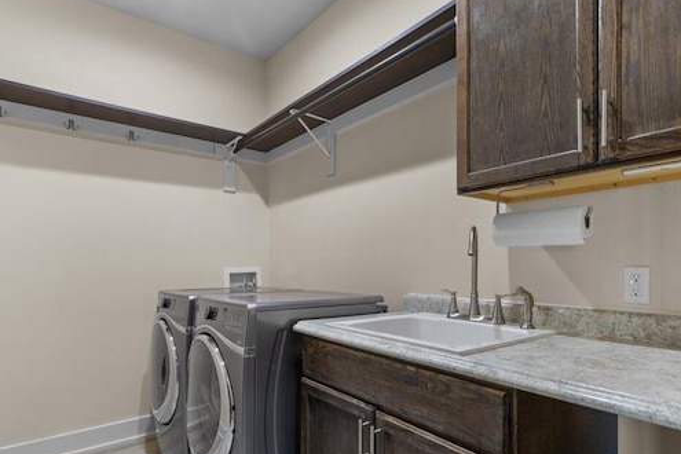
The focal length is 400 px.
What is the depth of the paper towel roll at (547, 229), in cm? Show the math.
Edge pixels: (491, 231), (590, 225)
True size ≈ 32.7 cm
Size in pixels = √((590 - 491)² + (231 - 225)²) = 99 px
Distance from the camera = focal length · true size / size in pixels = 400 · 32.7 / 99 = 132.1 cm
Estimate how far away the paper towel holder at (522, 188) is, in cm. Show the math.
Edge pixels: (495, 211), (555, 181)
True size ≈ 21.7 cm
Size in pixels = √((555 - 495)² + (211 - 181)²) = 67 px
Distance from the camera = focal length · true size / size in pixels = 400 · 21.7 / 67 = 129.6 cm
